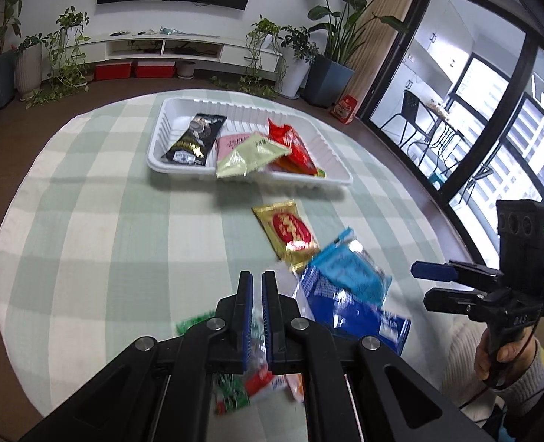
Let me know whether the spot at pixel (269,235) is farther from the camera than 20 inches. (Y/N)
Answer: N.
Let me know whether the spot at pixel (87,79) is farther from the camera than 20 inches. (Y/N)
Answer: Y.
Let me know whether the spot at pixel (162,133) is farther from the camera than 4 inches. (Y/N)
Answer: Y.
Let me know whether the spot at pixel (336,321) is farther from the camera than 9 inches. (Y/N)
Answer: N.
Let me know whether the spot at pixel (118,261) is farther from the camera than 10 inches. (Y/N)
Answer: N.
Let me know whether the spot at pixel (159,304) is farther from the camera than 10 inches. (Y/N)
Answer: N.
